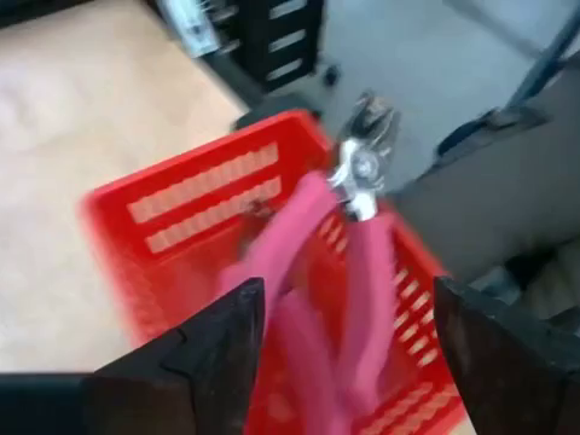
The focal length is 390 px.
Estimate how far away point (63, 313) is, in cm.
18.8
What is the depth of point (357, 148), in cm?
14.8
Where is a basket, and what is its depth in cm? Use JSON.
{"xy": [166, 219], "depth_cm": 17.5}
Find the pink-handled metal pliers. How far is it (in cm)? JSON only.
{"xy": [335, 380], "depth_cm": 14.3}
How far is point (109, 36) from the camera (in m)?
0.29
